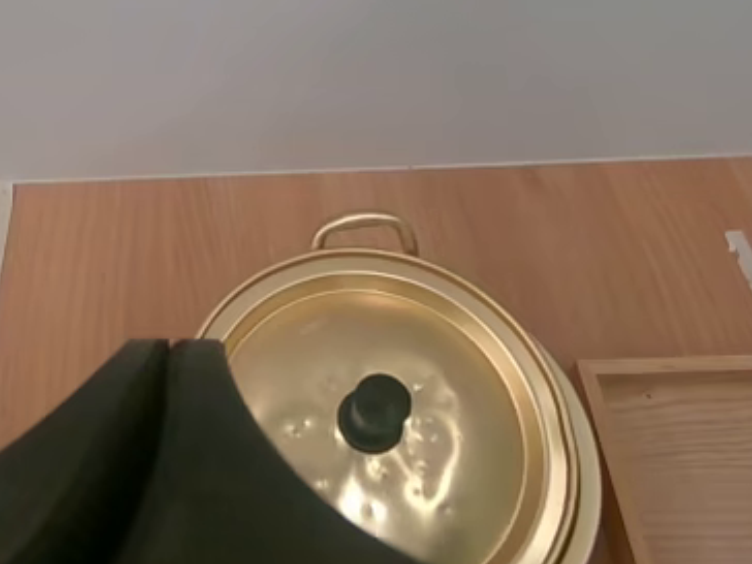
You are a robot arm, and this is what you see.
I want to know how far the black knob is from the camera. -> ~12.4 inches.
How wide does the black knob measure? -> ~1.3 inches.
